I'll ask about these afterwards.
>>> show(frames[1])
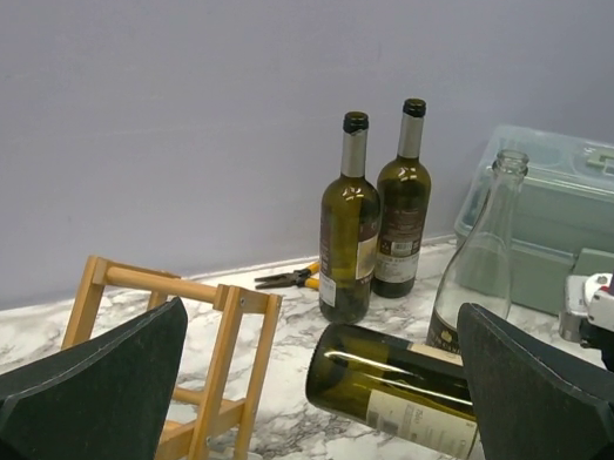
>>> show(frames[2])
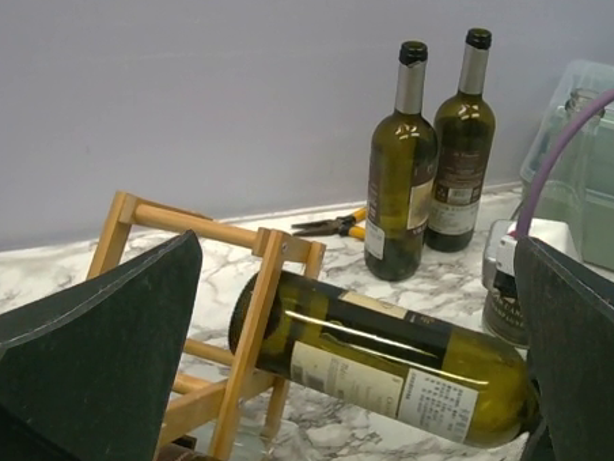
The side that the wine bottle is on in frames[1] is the right.
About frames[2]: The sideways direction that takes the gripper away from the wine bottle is left.
